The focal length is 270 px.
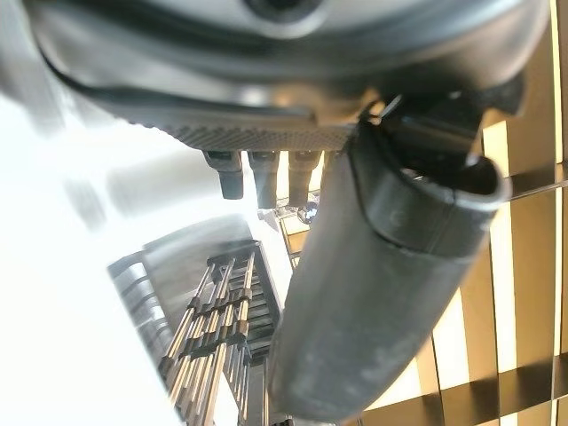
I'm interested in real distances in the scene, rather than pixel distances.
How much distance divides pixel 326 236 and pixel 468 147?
0.113 feet

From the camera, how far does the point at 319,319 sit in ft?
0.212

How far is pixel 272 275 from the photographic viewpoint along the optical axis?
466 millimetres

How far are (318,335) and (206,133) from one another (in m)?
0.060

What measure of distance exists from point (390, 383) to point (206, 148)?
0.086 meters

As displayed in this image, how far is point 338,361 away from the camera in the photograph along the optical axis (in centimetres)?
6.6

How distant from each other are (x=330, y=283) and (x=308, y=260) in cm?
1.0

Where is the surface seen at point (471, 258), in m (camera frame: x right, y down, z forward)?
(0.033, 0.006, 0.051)

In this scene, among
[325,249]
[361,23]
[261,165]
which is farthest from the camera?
[261,165]

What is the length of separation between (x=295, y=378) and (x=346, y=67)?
0.252 ft

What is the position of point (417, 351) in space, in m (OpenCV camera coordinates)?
(0.028, 0.029, 0.064)

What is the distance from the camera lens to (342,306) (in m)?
0.060

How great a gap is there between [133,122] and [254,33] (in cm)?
3.7

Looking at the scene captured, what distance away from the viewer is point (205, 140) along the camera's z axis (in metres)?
0.078

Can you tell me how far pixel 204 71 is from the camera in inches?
1.87

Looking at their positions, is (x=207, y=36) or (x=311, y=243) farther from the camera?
(x=311, y=243)

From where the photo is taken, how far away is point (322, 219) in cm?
6.3

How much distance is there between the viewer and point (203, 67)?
4.7 centimetres

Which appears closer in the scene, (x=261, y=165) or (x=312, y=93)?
(x=312, y=93)

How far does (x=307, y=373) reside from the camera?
73 millimetres

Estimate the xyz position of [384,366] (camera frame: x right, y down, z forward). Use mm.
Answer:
(21, 33, 65)

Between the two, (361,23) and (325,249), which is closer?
(361,23)

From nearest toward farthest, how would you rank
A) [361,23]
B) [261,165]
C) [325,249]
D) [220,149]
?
[361,23] < [325,249] < [220,149] < [261,165]
